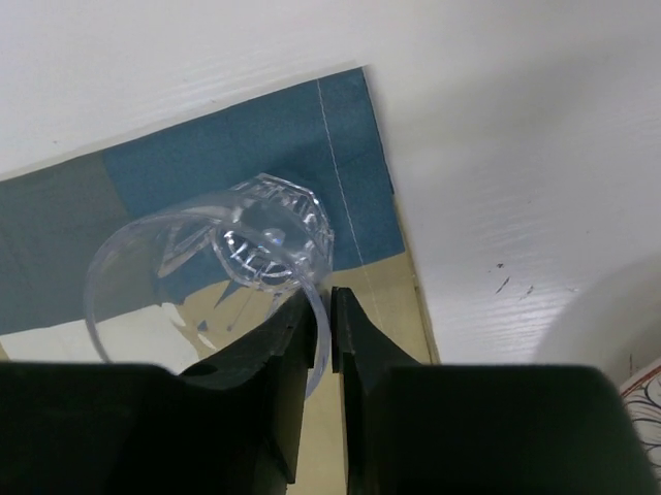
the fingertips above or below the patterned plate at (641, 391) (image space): Above
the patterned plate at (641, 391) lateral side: Right
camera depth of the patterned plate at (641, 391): 8.4 inches
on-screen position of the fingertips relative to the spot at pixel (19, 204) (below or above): Below
